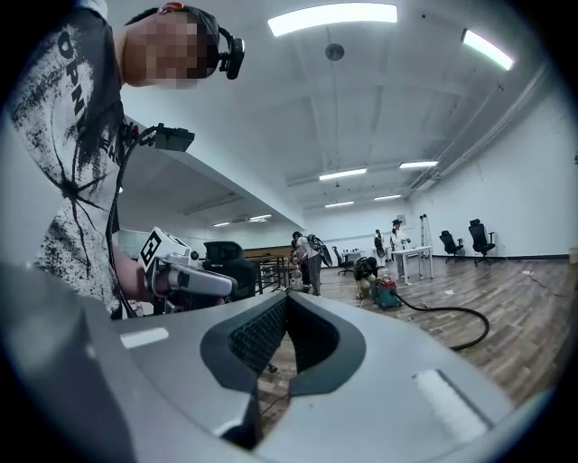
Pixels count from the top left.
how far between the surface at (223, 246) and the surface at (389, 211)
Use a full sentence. The surface at (223, 246) and the surface at (389, 211) are 6.43 meters apart.
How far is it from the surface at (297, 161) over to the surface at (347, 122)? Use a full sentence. distance from the surface at (297, 161) to the surface at (347, 122) is roughly 1.73 meters
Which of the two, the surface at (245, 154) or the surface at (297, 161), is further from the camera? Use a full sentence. Of the surface at (245, 154) and the surface at (297, 161), the more distant from the viewpoint is the surface at (297, 161).
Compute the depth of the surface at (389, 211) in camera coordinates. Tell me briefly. The surface at (389, 211) sits 5.10 meters from the camera.
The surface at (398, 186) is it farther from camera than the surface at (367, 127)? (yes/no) Yes
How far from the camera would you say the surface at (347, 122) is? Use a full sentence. The image puts the surface at (347, 122) at a depth of 2.49 meters.
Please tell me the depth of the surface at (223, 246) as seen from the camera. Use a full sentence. The distance from the camera to the surface at (223, 246) comes out to 0.94 meters.
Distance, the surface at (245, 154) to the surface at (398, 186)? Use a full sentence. The surface at (398, 186) lies at a distance from the surface at (245, 154) of about 6.17 meters.
